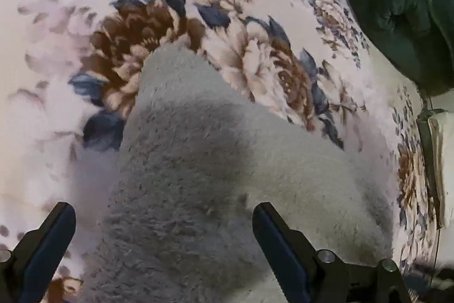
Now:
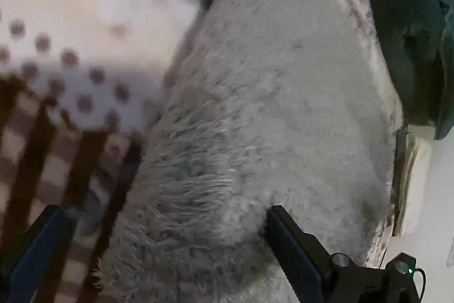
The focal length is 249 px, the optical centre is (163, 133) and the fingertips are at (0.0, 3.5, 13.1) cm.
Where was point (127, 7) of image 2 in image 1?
[48, 183]
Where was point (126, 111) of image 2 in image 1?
[71, 264]
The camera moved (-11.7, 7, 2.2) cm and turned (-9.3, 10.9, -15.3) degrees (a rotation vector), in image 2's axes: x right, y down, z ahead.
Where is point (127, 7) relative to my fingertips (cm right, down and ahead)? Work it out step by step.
In image 1: (48, 183)
Lens distortion: too large to triangulate
Depth by eye: about 16.0 cm
Right of the camera: about -2.5 cm
Down from the camera: about -8.9 cm
From the fingertips = (right, down, depth) - fingertips = (-2.5, -8.9, 16.0) - (0.0, 3.5, 13.1) = (-2.5, -12.4, 2.9) cm
Is that point where the fingertips would close? no
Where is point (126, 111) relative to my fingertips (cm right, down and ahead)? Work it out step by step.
In image 1: (71, 264)
Lens distortion: too large to triangulate
Depth by eye: about 16.0 cm
Right of the camera = (x - centre x) * depth / focal length = (126 - 163) * 16.0 / 249 = -2.4 cm
Down from the camera = (y - centre y) * depth / focal length = (111 - 133) * 16.0 / 249 = -1.4 cm
From the fingertips = (right, down, depth) - fingertips = (-2.4, -1.4, 16.0) - (0.0, 3.5, 13.1) = (-2.4, -4.9, 2.9) cm
Is that point where the fingertips would close? no
